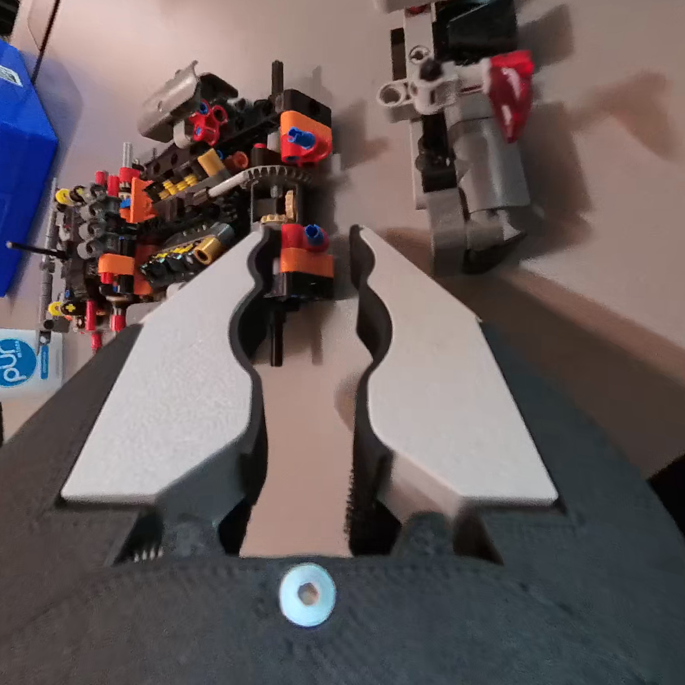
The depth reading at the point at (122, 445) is 2.8 in.
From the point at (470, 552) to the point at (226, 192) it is 5.5 in.
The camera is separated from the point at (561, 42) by 4.6 in.
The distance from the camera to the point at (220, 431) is 2.9 in.
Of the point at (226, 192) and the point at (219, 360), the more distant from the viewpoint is the point at (226, 192).
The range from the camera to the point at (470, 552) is 2.7 in.
